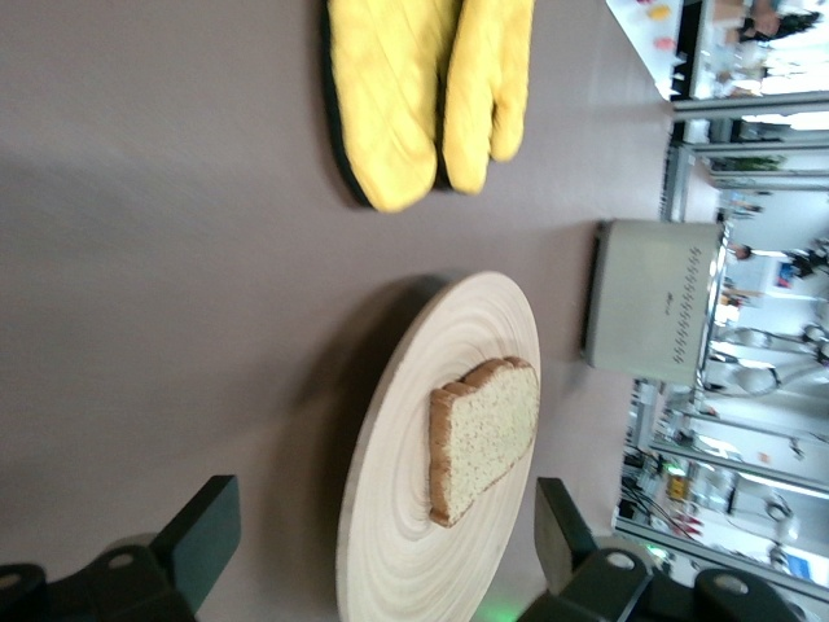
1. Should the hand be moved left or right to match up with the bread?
Right, that's it.
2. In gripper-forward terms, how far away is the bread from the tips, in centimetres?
Looks like 22.0 centimeters.
